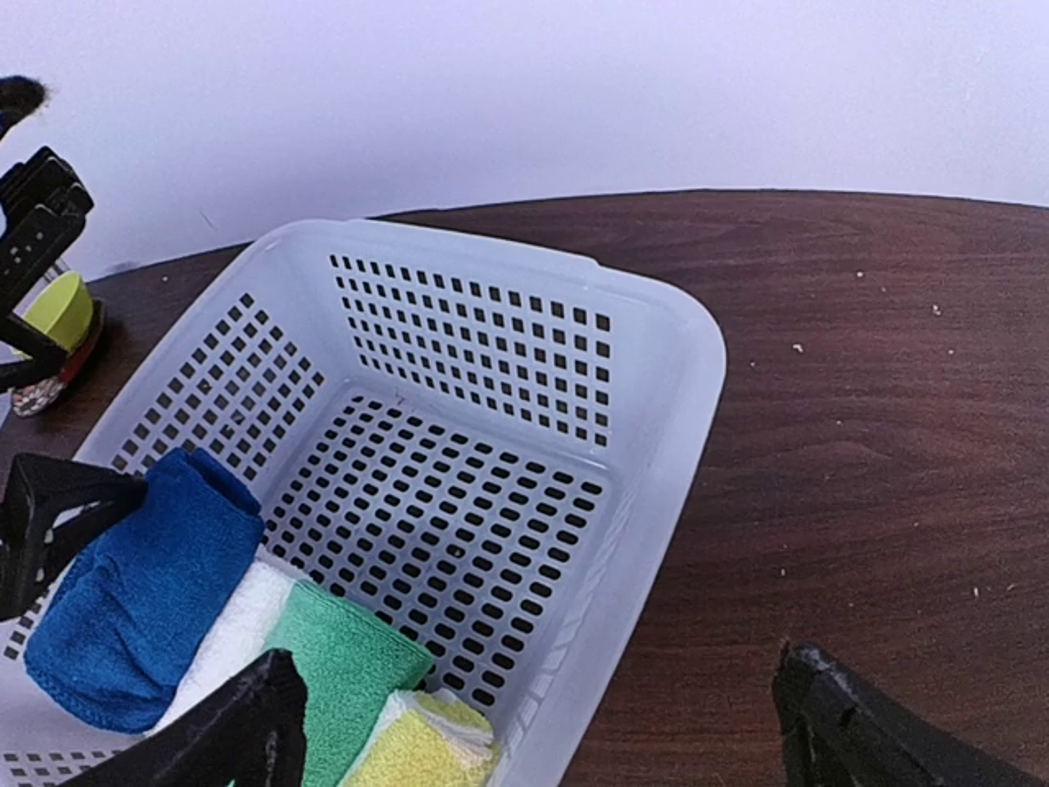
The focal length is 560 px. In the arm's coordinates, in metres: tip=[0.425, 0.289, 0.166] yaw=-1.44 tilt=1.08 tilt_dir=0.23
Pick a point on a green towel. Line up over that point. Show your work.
Green towel: at (351, 659)
Going straight down, the gripper lands at: (577, 708)
Error right in the image: about -0.085 m
Error up in the image: about 0.019 m
Image right, in the arm's axes = (cos(yaw), sin(yaw)) = (cos(-1.44), sin(-1.44)) = (0.130, -0.991)
Image up, in the arm's axes = (-sin(yaw), cos(yaw)) = (0.991, 0.130)
Move = error right * image right + error up * image up = -0.085 * (0.130, -0.991) + 0.019 * (0.991, 0.130) = (0.008, 0.087) m
Target = tip + move = (0.425, 0.289) + (0.008, 0.087) = (0.433, 0.376) m
Distance to move = sqrt(0.008^2 + 0.087^2) = 0.087 m
Lined up before the move (within 0.02 m)? 0.087 >= 0.02, so no
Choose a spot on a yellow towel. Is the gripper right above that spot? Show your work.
Yellow towel: at (431, 741)
Going straight down, the gripper lands at: (577, 708)
Error right in the image: about -0.052 m
Error up in the image: about -0.009 m
Image right, in the arm's axes = (cos(yaw), sin(yaw)) = (cos(-1.44), sin(-1.44)) = (0.130, -0.991)
Image up, in the arm's axes = (-sin(yaw), cos(yaw)) = (0.991, 0.130)
Move = error right * image right + error up * image up = -0.052 * (0.130, -0.991) + (-0.009) * (0.991, 0.130) = (-0.016, 0.050) m
Target = tip + move = (0.425, 0.289) + (-0.016, 0.050) = (0.409, 0.339) m
Distance to move = sqrt((-0.016)^2 + 0.050^2) = 0.052 m
Lined up (within 0.02 m)? 0.052 >= 0.02, so no
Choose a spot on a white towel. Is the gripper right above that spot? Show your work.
White towel: at (235, 640)
Going straight down, the gripper lands at: (577, 708)
Error right in the image: about -0.154 m
Error up in the image: about 0.025 m
Image right, in the arm's axes = (cos(yaw), sin(yaw)) = (cos(-1.44), sin(-1.44)) = (0.130, -0.991)
Image up, in the arm's axes = (-sin(yaw), cos(yaw)) = (0.991, 0.130)
Move = error right * image right + error up * image up = -0.154 * (0.130, -0.991) + 0.025 * (0.991, 0.130) = (0.005, 0.156) m
Target = tip + move = (0.425, 0.289) + (0.005, 0.156) = (0.430, 0.445) m
Distance to move = sqrt(0.005^2 + 0.156^2) = 0.156 m
Lined up (within 0.02 m)? 0.156 >= 0.02, so no
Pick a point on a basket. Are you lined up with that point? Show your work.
Basket: at (461, 418)
Going straight down, the gripper lands at: (577, 708)
Error right in the image: about -0.069 m
Error up in the image: about 0.163 m
Image right, in the arm's axes = (cos(yaw), sin(yaw)) = (cos(-1.44), sin(-1.44)) = (0.130, -0.991)
Image up, in the arm's axes = (-sin(yaw), cos(yaw)) = (0.991, 0.130)
Move = error right * image right + error up * image up = -0.069 * (0.130, -0.991) + 0.163 * (0.991, 0.130) = (0.153, 0.090) m
Target = tip + move = (0.425, 0.289) + (0.153, 0.090) = (0.578, 0.379) m
Distance to move = sqrt(0.153^2 + 0.090^2) = 0.178 m
Lined up (within 0.02 m)? 0.178 >= 0.02, so no
